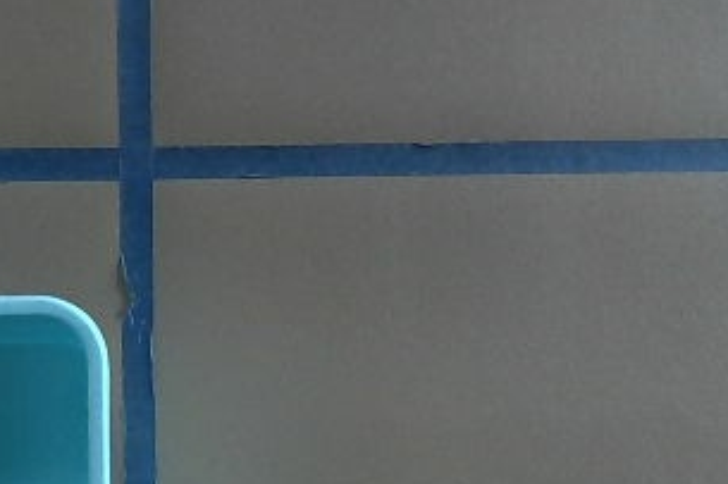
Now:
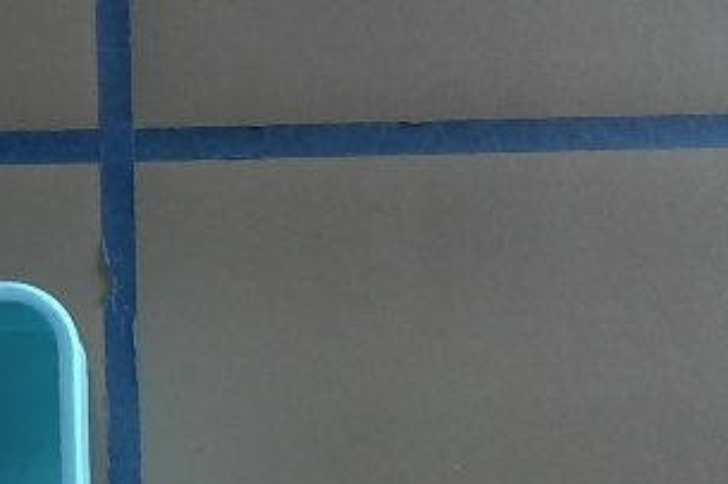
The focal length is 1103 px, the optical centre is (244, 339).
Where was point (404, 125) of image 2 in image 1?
[416, 146]
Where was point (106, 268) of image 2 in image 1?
[124, 283]
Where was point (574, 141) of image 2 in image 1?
[581, 164]
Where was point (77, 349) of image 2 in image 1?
[105, 362]
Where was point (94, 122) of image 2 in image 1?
[114, 141]
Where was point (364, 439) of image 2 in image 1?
[374, 453]
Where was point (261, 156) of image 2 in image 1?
[276, 175]
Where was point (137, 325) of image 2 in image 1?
[154, 339]
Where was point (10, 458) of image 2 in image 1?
[28, 468]
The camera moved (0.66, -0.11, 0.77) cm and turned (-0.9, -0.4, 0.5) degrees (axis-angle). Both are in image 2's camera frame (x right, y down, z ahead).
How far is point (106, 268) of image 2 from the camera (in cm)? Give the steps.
Same point in image 1: (124, 283)
Lens distortion: small
Corrected for the turn = (124, 283) rotated by (0.9, 0.4, -0.5) degrees = (131, 267)
Disparity in x = 131 - 106 = 25 px
Pixels from centre = 131 - 244 = -113 px
Depth = (focal length · move right - pixels from centre · move ahead) / disparity = (1103 · 0.66 - (-113) · 0.77) / 25 = (727.98 - (-87.01)) / 25 = 814.99 / 25 = 32.6 cm
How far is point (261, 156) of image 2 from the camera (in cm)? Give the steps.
Same point in image 1: (276, 175)
Lens distortion: small
Corrected for the turn = (276, 175) rotated by (0.9, 0.4, -0.5) degrees = (282, 157)
Disparity in x = 282 - 261 = 21 px
Pixels from centre = 282 - 244 = 38 px
Depth = (focal length · move right - pixels from centre · move ahead) / disparity = (1103 · 0.66 - 38 · 0.77) / 21 = (727.98 - 29.26) / 21 = 698.72 / 21 = 33.3 cm
